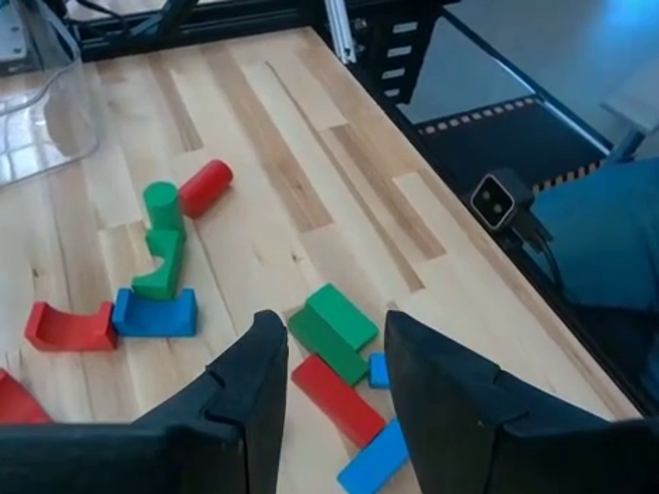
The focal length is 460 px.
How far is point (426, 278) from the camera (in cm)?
42.5
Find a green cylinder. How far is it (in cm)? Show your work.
Location: (163, 194)
Edge pixels: (159, 183), (167, 229)
Apparent size = sqrt((167 - 159)**2 + (229 - 183)**2) = 47 px
True size ~ 4.0 cm
Distance from the camera = focal length * true size / apparent size = 460 * 4.0 / 47 = 39.1 cm
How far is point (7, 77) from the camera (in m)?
0.57
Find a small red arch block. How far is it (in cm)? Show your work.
Location: (59, 330)
Edge pixels: (27, 326), (112, 326)
Apparent size = 112 - 27 = 85 px
True size ~ 6.4 cm
Distance from the camera = focal length * true size / apparent size = 460 * 6.4 / 85 = 34.6 cm
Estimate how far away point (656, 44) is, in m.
2.33
